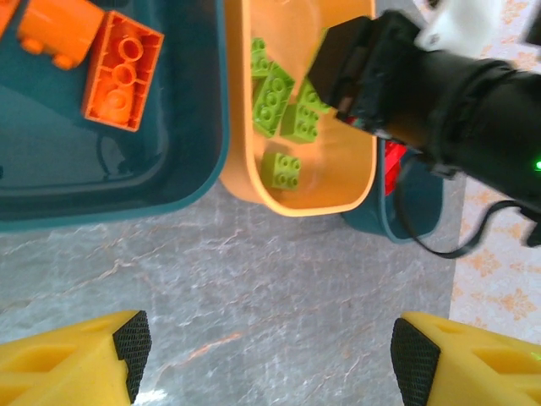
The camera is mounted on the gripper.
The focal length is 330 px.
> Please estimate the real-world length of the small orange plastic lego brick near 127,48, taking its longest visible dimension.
It measures roughly 64 millimetres.
